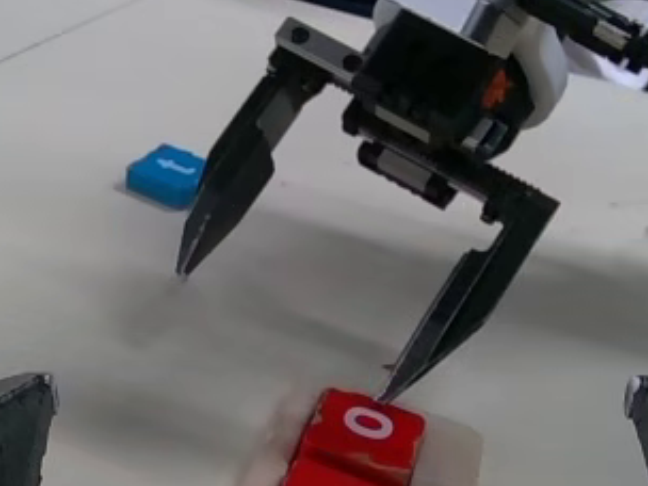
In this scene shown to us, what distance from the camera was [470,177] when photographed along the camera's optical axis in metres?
0.266

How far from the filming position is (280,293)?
1.037 ft

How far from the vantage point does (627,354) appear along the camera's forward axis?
334mm

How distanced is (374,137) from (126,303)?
102mm

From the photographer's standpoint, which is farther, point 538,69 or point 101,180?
point 101,180

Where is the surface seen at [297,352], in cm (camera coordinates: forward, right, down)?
(28.7, -0.9, 3.8)

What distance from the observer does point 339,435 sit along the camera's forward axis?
0.797 ft

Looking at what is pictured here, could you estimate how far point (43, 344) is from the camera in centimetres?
26.2

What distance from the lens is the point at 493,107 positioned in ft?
0.857

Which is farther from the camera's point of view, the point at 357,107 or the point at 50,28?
the point at 50,28

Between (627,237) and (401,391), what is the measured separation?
221 mm

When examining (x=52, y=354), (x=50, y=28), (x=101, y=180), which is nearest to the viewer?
(x=52, y=354)

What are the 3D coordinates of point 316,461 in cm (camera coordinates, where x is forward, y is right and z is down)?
(23.4, -0.2, 6.2)

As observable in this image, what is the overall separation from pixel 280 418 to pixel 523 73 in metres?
0.128

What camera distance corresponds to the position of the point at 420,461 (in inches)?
9.85

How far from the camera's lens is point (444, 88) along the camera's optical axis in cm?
24.7

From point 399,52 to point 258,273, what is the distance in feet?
0.364

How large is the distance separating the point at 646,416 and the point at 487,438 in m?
0.176

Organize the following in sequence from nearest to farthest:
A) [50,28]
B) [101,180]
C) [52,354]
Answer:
[52,354]
[101,180]
[50,28]

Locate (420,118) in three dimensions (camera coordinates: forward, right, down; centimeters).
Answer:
(25.0, 2.8, -3.5)

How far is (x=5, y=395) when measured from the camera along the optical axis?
8.6 centimetres

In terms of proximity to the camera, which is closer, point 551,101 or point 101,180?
point 551,101
